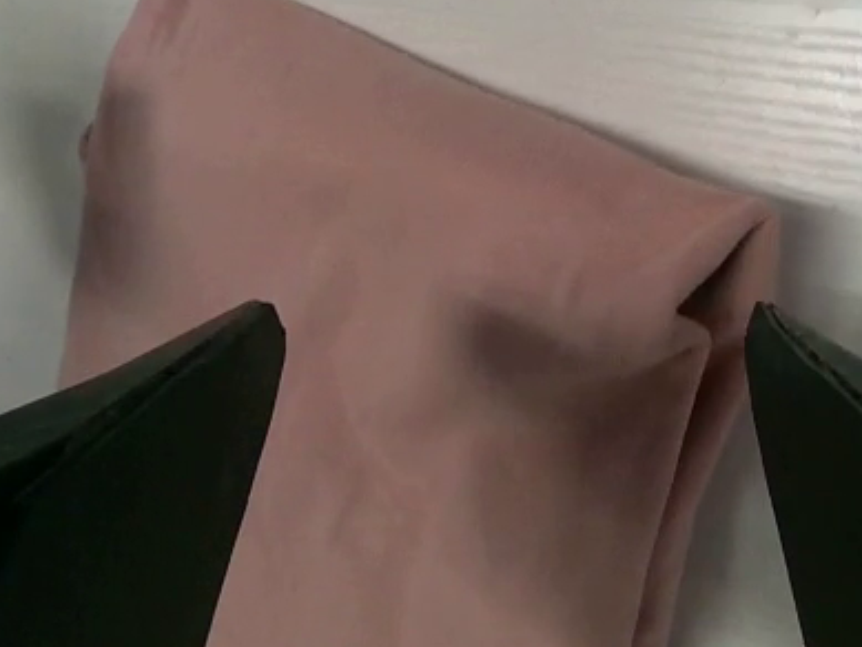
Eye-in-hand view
Along the gripper's pointing direction, how far is the fingertip plane from the pink cloth at (512, 302) in centimeters? Answer in a sentence. -> The fingertips would come level with the pink cloth at (512, 302) after a forward move of 3 cm.
